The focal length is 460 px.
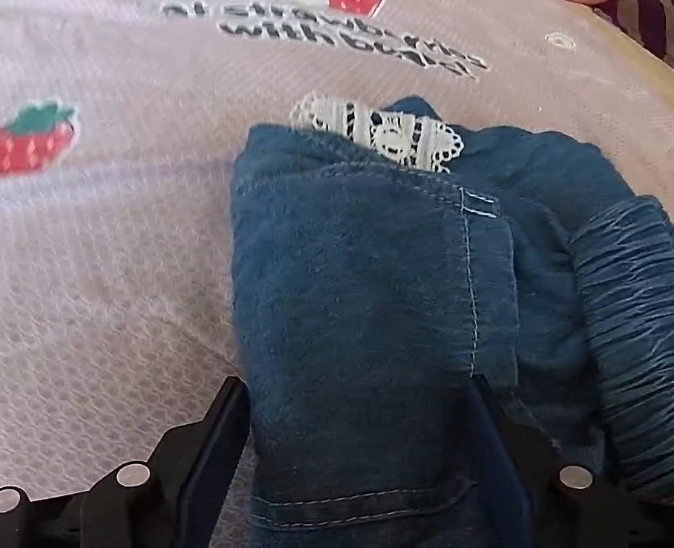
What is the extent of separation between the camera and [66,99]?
187mm

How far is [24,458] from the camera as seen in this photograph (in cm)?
10.1

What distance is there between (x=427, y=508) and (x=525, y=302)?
7.0 cm

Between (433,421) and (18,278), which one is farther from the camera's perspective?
(18,278)

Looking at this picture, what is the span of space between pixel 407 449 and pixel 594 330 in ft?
0.234

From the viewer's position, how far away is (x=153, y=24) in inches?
9.32

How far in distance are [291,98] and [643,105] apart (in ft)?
1.262

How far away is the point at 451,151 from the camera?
172 millimetres

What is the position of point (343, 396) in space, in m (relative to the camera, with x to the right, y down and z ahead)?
(0.001, 0.029, 0.105)

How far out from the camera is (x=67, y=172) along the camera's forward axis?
16.3cm

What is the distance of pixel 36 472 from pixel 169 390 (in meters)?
0.049

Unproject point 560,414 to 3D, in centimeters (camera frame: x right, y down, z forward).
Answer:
(6.6, 4.1, 11.9)

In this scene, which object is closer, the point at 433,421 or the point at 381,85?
the point at 433,421

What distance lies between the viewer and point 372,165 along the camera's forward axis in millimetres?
136

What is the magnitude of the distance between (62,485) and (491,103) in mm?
309

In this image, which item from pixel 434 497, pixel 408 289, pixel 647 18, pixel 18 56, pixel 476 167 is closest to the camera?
pixel 434 497

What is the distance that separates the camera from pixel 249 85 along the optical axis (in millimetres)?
221

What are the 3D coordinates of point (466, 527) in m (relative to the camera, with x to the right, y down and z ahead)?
(0.030, 0.060, 0.093)

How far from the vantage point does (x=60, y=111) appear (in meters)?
0.182

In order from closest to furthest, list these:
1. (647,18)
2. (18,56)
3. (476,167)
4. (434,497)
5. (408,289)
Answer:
1. (434,497)
2. (408,289)
3. (476,167)
4. (18,56)
5. (647,18)

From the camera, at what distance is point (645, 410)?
105 millimetres

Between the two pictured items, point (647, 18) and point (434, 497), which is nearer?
point (434, 497)

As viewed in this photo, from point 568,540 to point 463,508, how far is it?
0.131 feet
